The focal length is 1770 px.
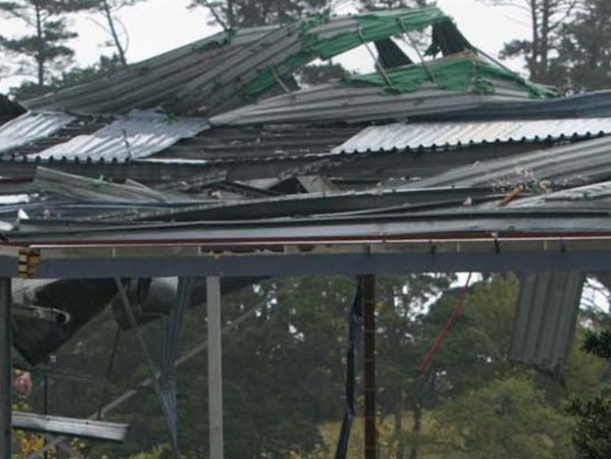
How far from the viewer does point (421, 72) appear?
31.8m

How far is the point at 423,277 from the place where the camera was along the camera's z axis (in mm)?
59983

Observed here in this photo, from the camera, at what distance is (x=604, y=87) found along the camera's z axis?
236ft

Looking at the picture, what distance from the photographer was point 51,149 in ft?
95.6

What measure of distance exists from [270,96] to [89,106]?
5.75 meters

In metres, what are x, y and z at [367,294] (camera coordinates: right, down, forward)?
(0.85, 0.89, 24.33)

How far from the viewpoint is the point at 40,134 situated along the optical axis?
30.8m

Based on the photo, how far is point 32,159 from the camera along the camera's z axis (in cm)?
2752

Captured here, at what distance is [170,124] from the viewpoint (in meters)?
31.4

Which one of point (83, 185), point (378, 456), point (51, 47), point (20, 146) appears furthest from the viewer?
point (51, 47)

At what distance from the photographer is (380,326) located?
5788cm

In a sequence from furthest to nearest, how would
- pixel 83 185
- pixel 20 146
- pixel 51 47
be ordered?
pixel 51 47 > pixel 20 146 > pixel 83 185

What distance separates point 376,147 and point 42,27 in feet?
166

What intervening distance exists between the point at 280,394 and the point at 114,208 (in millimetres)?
35006

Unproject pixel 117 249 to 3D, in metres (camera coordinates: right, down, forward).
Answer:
(-1.94, 0.20, 18.30)

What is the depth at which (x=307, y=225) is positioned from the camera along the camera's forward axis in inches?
811

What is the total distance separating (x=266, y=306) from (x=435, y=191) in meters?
35.6

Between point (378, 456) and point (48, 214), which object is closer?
point (48, 214)

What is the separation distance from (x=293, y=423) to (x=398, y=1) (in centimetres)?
2566

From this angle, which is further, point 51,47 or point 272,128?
point 51,47

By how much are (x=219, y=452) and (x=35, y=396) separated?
37874mm

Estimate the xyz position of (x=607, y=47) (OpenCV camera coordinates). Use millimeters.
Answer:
(12985, -7816, 76130)

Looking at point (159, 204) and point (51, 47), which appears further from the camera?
point (51, 47)
